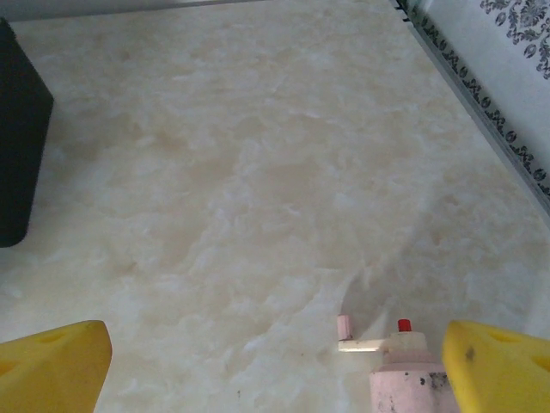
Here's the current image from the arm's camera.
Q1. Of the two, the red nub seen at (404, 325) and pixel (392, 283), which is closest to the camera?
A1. the red nub seen at (404, 325)

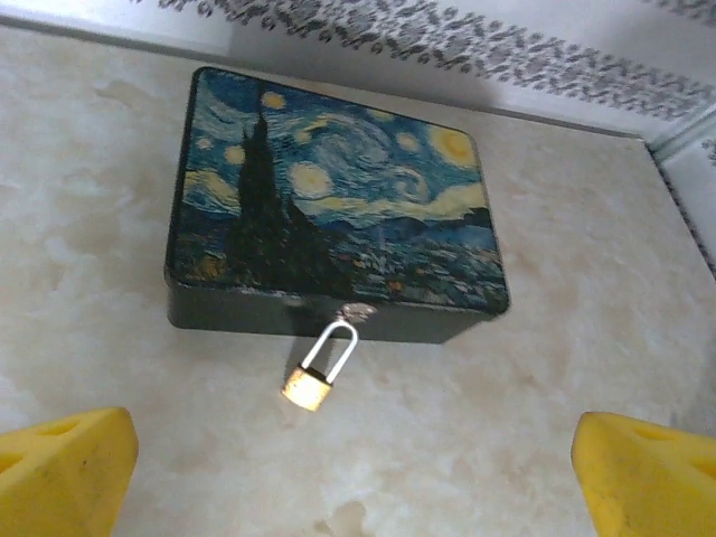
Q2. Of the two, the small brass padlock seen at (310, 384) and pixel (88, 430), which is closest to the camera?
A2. pixel (88, 430)

